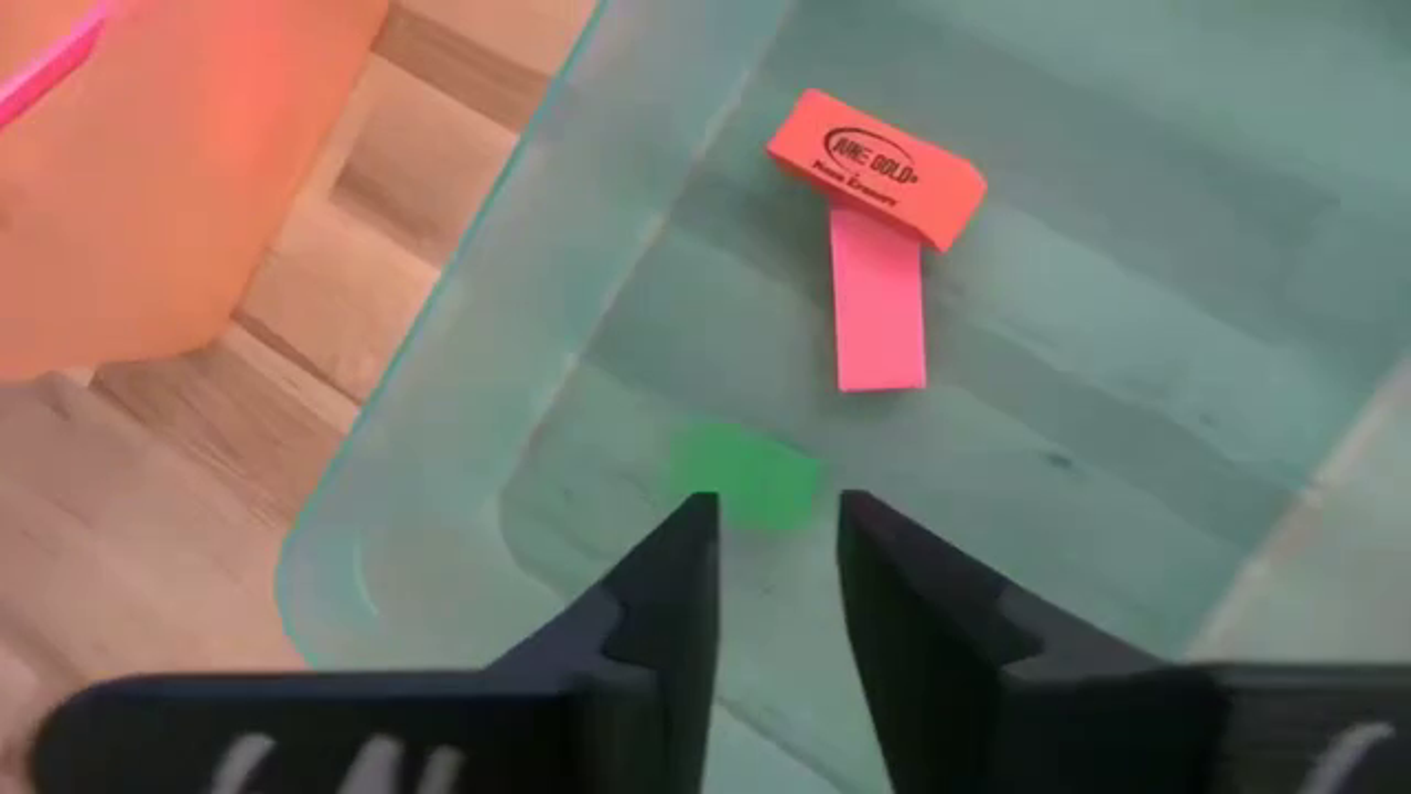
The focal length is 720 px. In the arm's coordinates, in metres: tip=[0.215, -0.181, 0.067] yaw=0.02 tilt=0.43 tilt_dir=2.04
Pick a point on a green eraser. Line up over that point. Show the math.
Green eraser: at (750, 473)
Going straight down, the gripper lands at: (818, 476)
Error right in the picture ≈ -0.017 m
Error up in the picture ≈ 0.001 m
Picture right, in the arm's axes = (cos(yaw), sin(yaw)) = (cos(0.02), sin(0.02)) = (1.000, 0.020)
Picture up, in the arm's axes = (-sin(yaw), cos(yaw)) = (-0.020, 1.000)
Move = error right · picture right + error up · picture up = -0.017 · (1.000, 0.020) + 0.001 · (-0.020, 1.000) = (-0.017, 0.001) m
Goal = tip + move = (0.215, -0.181) + (-0.017, 0.001) = (0.198, -0.180) m
Distance to move = √((-0.017)² + 0.001²) = 0.017 m
Lined up before the move (within 0.02 m)? 0.017 < 0.02, so yes
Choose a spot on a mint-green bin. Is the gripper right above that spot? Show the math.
Mint-green bin: at (1235, 331)
Going straight down, the gripper lands at: (818, 476)
Error right in the picture ≈ 0.099 m
Error up in the picture ≈ 0.036 m
Picture right, in the arm's axes = (cos(yaw), sin(yaw)) = (cos(0.02), sin(0.02)) = (1.000, 0.020)
Picture up, in the arm's axes = (-sin(yaw), cos(yaw)) = (-0.020, 1.000)
Move = error right · picture right + error up · picture up = 0.099 · (1.000, 0.020) + 0.036 · (-0.020, 1.000) = (0.098, 0.038) m
Goal = tip + move = (0.215, -0.181) + (0.098, 0.038) = (0.313, -0.143) m
Distance to move = √(0.098² + 0.038²) = 0.105 m
Lined up (within 0.02 m)? 0.105 ≥ 0.02, so no
